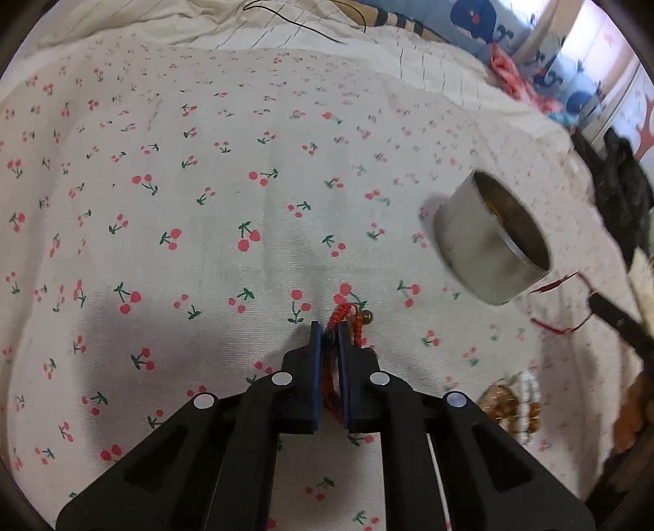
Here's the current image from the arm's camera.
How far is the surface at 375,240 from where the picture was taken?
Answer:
15 cm
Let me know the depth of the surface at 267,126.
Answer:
17 cm
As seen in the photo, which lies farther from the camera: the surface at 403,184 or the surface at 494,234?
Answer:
the surface at 403,184
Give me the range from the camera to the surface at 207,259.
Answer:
12 cm
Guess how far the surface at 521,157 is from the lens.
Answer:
32 cm
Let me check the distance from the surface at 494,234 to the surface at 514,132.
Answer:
48 cm
